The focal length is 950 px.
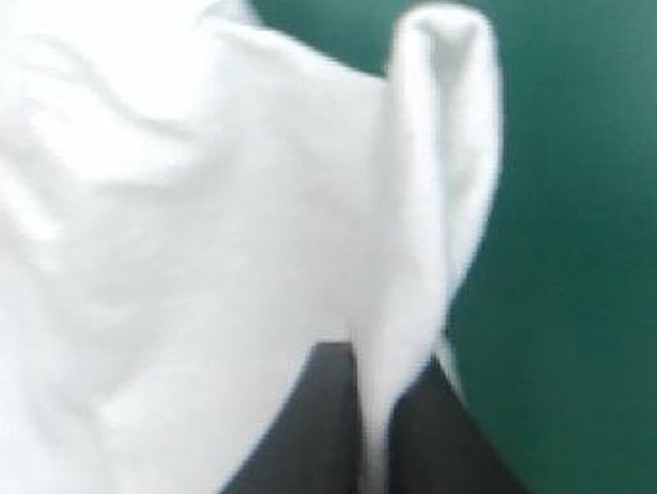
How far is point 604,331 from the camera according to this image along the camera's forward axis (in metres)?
0.177

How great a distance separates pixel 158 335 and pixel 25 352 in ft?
0.095

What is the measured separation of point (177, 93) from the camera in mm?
169

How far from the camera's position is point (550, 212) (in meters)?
0.173

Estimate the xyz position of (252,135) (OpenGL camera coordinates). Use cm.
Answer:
(-1.4, 2.0, -17.0)

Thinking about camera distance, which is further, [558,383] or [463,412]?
[558,383]

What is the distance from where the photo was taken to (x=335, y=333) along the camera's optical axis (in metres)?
0.175

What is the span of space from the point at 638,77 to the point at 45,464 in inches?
5.45

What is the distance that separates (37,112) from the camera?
0.176 m

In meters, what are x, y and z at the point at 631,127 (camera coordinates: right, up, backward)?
(0.054, 0.021, -0.165)

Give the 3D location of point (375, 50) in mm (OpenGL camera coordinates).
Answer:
(9, 36, -172)

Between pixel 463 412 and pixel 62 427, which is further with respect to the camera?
pixel 62 427

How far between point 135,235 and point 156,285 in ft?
0.035

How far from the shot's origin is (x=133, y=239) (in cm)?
17.9

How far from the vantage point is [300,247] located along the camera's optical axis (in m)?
0.174

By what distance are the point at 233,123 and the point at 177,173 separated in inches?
0.55

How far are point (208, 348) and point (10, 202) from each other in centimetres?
4.7

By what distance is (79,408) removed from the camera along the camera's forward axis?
195mm

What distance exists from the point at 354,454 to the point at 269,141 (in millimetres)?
83

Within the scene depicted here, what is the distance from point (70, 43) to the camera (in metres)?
0.172
